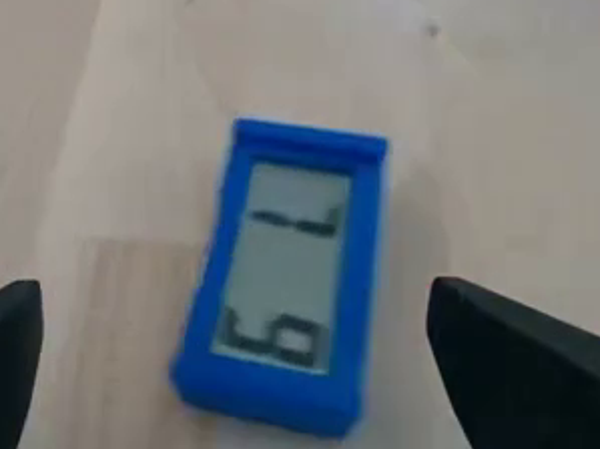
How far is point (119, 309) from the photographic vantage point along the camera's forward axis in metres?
0.143

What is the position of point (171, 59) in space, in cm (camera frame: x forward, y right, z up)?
(18.1, -3.7, 4.7)

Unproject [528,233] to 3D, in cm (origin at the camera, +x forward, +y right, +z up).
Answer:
(15.9, 5.1, -0.2)

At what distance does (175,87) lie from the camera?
0.578 ft

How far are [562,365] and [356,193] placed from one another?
69 millimetres

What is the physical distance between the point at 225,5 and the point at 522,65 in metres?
0.084

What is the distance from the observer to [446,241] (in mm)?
156

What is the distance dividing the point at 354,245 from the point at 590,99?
0.275 feet

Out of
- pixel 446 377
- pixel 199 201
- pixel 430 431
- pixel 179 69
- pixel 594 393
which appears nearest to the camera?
pixel 594 393

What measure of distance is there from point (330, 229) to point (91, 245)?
56 millimetres

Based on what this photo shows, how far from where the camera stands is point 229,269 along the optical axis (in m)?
0.134

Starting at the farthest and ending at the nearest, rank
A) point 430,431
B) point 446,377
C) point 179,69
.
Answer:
point 179,69 > point 430,431 > point 446,377

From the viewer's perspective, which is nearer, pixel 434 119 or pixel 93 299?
pixel 93 299

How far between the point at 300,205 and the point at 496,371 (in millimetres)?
61

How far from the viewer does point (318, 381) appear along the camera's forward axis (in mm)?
123

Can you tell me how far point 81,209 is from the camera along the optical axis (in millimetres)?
155

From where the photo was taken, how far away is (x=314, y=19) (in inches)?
7.52

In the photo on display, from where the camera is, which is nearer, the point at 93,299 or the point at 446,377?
the point at 446,377

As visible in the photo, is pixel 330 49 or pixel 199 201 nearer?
pixel 199 201

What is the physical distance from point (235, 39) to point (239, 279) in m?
0.083

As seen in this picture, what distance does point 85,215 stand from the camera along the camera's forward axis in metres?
0.154

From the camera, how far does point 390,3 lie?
19.5cm

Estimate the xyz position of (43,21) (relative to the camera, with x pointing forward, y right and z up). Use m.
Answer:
(0.187, -0.078, 0.063)
